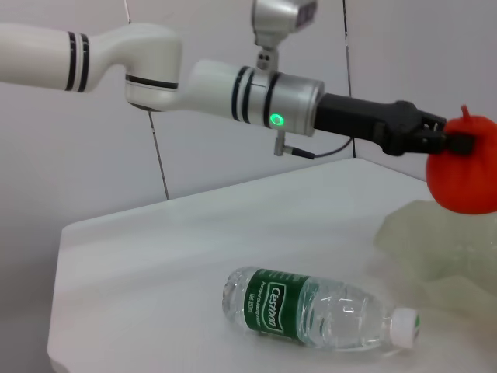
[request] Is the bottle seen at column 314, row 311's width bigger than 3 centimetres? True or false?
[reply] True.
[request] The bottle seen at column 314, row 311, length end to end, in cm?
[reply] 17.8 centimetres.
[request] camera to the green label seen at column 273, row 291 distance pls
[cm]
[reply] 42.9 centimetres.
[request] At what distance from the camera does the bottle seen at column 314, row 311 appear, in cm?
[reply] 41.0 centimetres.
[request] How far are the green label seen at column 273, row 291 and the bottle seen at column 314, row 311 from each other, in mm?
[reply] 42 millimetres.
